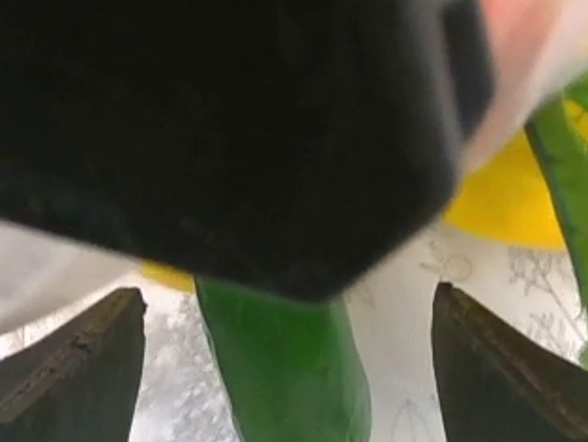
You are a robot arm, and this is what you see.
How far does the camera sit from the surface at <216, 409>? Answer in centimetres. About 24.1 cm from the camera.
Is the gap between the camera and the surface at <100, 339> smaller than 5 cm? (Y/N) N.
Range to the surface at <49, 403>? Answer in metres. Around 0.092 m.
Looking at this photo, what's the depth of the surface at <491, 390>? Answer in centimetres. That's 10.3 cm.
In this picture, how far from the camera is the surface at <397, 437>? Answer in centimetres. Looks like 22.7 cm.
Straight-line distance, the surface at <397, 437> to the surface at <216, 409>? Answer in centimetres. It comes to 5.9 cm.
